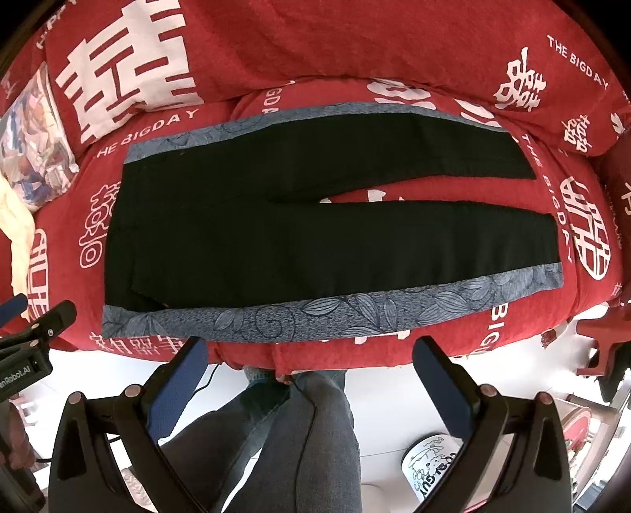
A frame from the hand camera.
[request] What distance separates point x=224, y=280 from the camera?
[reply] Roughly 31.8 centimetres.
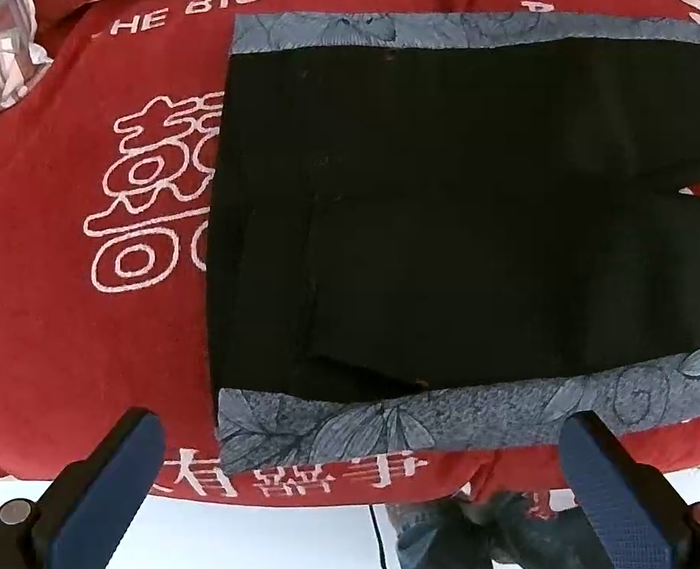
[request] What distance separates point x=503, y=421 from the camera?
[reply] Roughly 29.1 centimetres.
